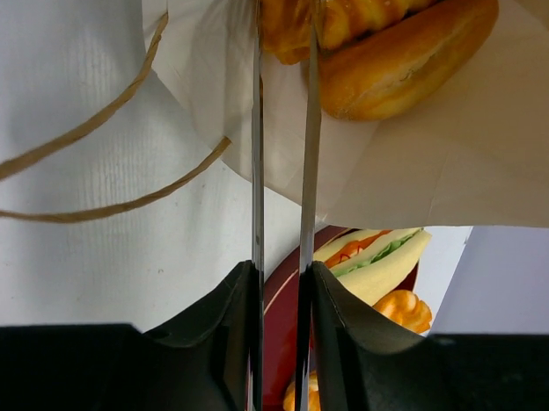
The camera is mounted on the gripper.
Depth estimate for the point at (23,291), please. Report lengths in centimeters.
21.8 centimeters
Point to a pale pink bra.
No pale pink bra in view, so I can't say.
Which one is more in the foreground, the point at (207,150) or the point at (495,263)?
The point at (207,150)
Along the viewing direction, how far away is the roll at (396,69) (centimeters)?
22.9 centimeters
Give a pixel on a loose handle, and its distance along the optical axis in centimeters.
(94,122), 20.5 centimeters
